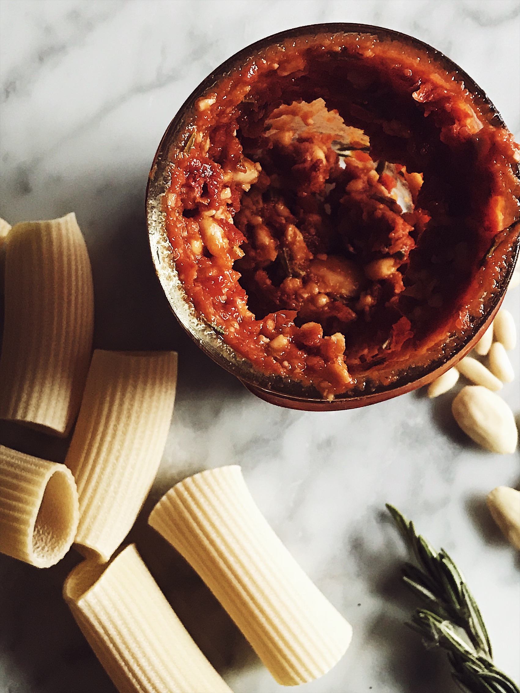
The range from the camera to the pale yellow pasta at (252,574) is 19.0 cm.
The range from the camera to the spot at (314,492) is 20.2 cm.
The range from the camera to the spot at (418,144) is 17.1 cm.
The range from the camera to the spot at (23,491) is 18.3 cm.
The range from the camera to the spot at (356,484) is 20.3 cm.
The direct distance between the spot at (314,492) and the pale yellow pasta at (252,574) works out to 2.2 cm.
